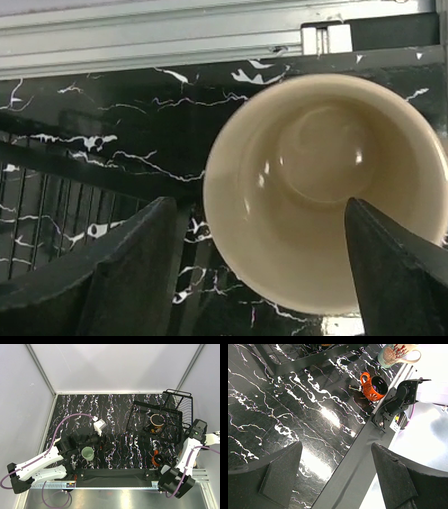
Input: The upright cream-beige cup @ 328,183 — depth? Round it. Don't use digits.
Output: Twenty-nine centimetres.
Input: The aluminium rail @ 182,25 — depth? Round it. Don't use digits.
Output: Thirty-four centimetres.
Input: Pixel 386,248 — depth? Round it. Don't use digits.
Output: Ten centimetres.
